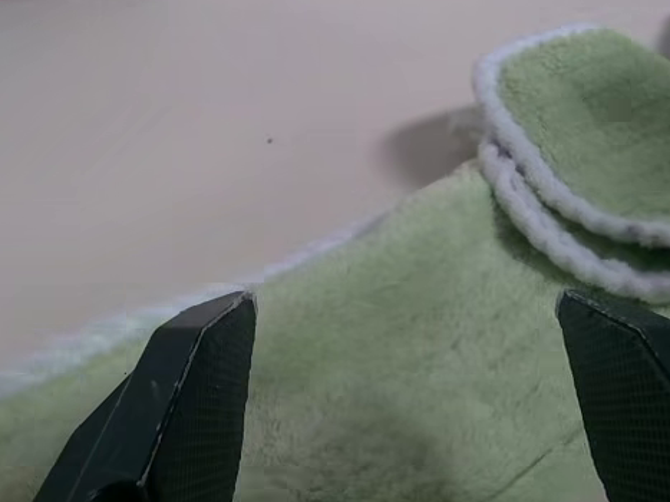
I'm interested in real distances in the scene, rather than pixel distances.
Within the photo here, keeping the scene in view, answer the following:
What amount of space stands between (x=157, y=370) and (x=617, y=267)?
139 mm

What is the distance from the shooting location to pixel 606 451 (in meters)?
0.083

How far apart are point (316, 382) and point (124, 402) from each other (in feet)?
0.245

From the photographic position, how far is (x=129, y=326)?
151 millimetres

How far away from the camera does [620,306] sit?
87mm

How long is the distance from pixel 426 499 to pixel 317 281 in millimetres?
61

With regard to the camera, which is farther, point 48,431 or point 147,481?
point 48,431

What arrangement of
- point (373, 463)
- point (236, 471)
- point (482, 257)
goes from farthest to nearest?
point (482, 257) > point (373, 463) > point (236, 471)

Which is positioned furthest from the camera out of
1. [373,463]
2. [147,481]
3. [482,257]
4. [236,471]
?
[482,257]

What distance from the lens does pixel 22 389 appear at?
0.135 m

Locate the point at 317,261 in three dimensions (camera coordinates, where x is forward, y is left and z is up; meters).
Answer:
(0.160, 0.005, -0.003)

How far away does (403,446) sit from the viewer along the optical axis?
0.421ft

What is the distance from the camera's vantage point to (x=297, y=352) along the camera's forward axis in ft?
0.465

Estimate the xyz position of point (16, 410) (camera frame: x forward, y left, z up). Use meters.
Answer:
(0.130, 0.073, -0.037)

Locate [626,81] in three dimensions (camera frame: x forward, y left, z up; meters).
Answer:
(0.222, -0.116, 0.068)

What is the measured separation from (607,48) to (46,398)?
23.5 cm

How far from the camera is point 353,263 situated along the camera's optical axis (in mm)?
159

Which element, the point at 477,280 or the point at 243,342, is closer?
the point at 243,342

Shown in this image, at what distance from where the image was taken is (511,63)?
21.6 cm

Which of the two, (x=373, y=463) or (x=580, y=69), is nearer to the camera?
(x=373, y=463)

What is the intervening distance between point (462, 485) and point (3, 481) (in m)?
0.097

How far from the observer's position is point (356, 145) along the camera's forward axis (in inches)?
9.46

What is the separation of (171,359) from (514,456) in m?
0.090
